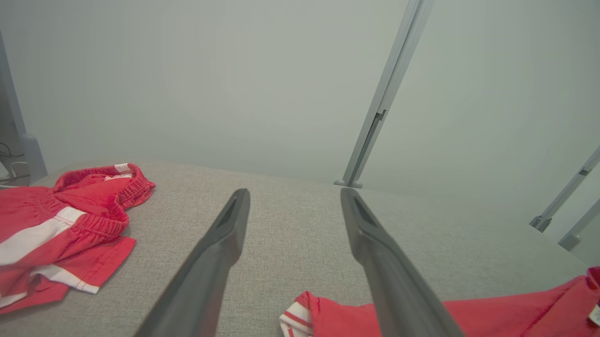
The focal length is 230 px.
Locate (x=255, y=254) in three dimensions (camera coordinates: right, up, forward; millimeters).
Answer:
(-52, -86, 262)

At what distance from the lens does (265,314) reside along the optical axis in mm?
208

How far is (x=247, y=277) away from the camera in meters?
0.235

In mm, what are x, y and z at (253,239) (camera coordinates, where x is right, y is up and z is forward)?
(-58, -74, 282)

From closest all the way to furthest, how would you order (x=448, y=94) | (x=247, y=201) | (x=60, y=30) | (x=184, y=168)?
(x=247, y=201) → (x=184, y=168) → (x=60, y=30) → (x=448, y=94)

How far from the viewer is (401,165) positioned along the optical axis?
82.0 centimetres

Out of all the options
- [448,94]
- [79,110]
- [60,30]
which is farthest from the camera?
[448,94]

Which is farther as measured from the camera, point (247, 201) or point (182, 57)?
point (182, 57)

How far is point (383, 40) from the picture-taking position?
60.5 centimetres

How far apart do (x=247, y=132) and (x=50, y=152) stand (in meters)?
0.580

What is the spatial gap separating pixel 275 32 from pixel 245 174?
37.7 centimetres

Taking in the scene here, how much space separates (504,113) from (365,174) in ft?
1.685

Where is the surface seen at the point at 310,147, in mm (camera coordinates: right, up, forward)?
(32, 103, 730)

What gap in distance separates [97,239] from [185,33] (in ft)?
1.750

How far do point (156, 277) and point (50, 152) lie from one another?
0.745 meters

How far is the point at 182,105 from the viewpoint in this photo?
0.617 meters

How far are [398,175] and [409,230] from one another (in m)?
0.505

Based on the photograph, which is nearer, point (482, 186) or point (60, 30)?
point (60, 30)

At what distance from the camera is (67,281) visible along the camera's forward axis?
183 millimetres

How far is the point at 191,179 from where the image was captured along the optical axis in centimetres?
38.1

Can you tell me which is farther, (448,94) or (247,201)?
(448,94)

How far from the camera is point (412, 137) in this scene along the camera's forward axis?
0.768 meters

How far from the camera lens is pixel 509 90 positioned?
2.355 ft
